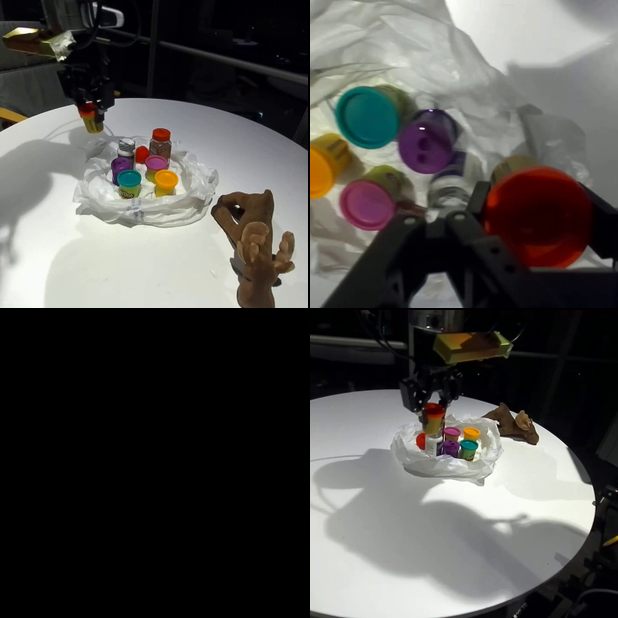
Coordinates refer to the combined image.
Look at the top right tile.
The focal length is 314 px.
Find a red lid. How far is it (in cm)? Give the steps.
Location: (538, 217)
Endpoints: (501, 180), (583, 250)
Apparent span = sqrt((583 - 501)**2 + (250 - 180)**2) = 108 px
True span ~ 5.3 cm
Depth = focal length * true span / apparent span = 314 * 5.3 / 108 = 15.4 cm
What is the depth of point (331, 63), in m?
0.250
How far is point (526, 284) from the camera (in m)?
0.079
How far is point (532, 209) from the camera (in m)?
0.151
